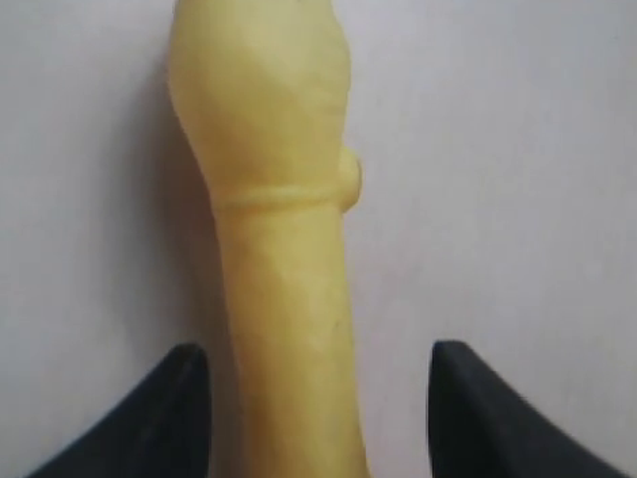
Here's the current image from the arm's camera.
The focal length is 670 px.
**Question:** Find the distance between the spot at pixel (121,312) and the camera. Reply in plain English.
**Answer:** From the lens, the spot at pixel (121,312) is about 15.0 cm away.

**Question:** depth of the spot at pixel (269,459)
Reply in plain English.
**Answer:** Relative to the camera, the spot at pixel (269,459) sits at a depth of 12.1 cm.

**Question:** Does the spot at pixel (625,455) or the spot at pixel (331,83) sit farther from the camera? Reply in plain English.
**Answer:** Looking at the spot at pixel (625,455) and the spot at pixel (331,83), the one further back is the spot at pixel (625,455).

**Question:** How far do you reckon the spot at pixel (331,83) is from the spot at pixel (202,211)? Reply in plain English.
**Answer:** Taking depth into account, the spot at pixel (331,83) and the spot at pixel (202,211) are 4.9 cm apart.

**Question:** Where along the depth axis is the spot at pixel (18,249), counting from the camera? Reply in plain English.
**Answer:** The distance from the camera to the spot at pixel (18,249) is 14.5 cm.

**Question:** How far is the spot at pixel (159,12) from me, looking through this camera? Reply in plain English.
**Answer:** The distance between the lens and the spot at pixel (159,12) is 16.3 cm.

